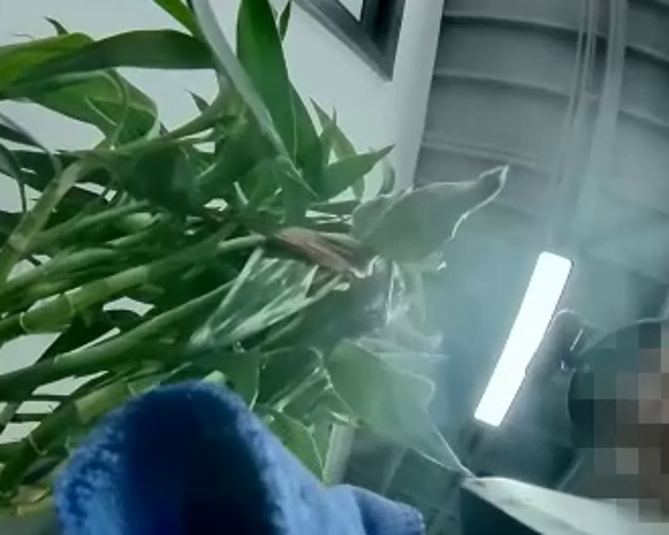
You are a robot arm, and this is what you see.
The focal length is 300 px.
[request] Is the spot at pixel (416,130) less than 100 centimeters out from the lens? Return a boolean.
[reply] False
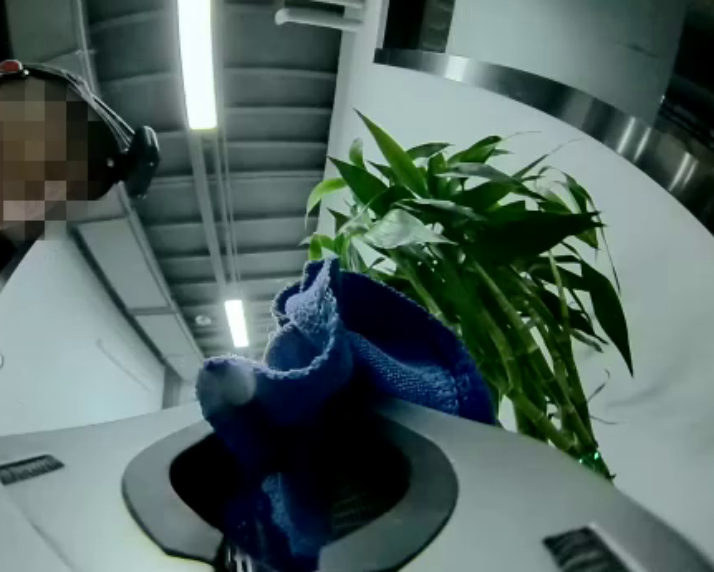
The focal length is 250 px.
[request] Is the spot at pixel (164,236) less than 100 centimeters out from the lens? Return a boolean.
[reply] False
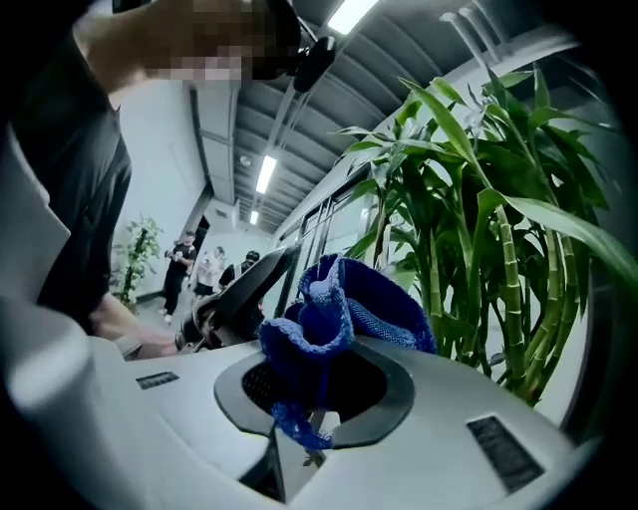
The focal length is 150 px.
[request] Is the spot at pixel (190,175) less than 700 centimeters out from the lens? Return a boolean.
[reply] True
